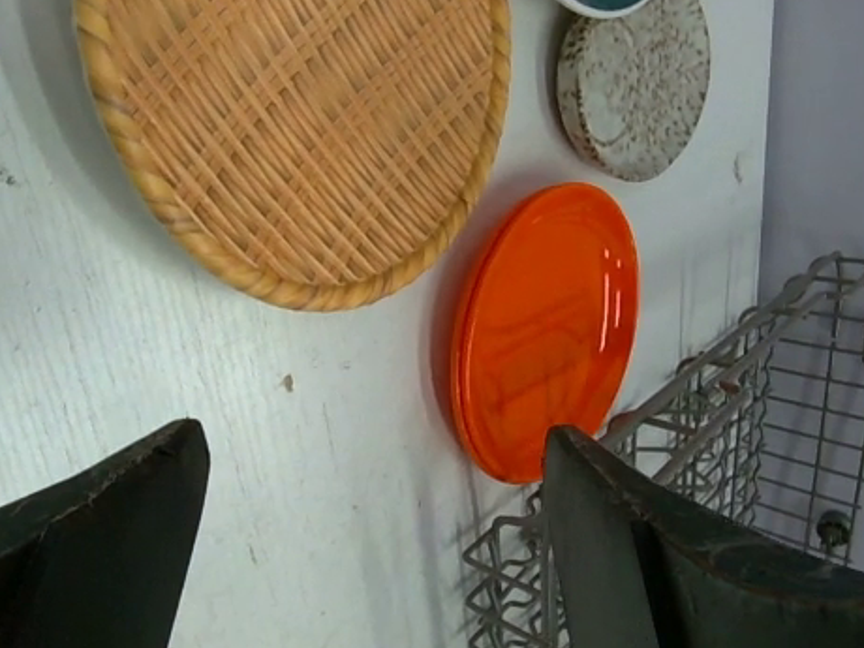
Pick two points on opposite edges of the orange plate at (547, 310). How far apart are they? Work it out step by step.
Actual span ≈ 14.7 cm
Edge pixels: (510, 482), (576, 185)
Apparent span = √((576 − 510)² + (482 − 185)²) = 304 px
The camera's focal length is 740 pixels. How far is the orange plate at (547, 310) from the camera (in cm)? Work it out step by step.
Depth = focal length × actual span ÷ apparent span = 740 × 14.7 ÷ 304 = 35.8 cm
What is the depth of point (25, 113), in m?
0.195
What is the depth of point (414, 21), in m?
0.274
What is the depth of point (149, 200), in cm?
20.1
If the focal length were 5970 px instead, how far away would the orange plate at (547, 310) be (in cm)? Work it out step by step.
Depth = focal length × actual span ÷ apparent span = 5970 × 14.7 ÷ 304 = 288.7 cm
